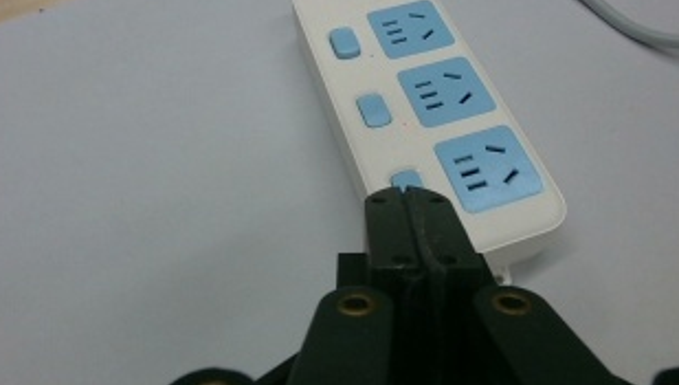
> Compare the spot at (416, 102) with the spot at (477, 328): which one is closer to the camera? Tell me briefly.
I'd say the spot at (477, 328).
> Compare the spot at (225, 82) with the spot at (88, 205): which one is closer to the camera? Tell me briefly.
I'd say the spot at (88, 205).
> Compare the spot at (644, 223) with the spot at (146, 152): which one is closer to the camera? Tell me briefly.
I'd say the spot at (644, 223).
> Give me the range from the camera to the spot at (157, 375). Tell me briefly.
About 180 mm.
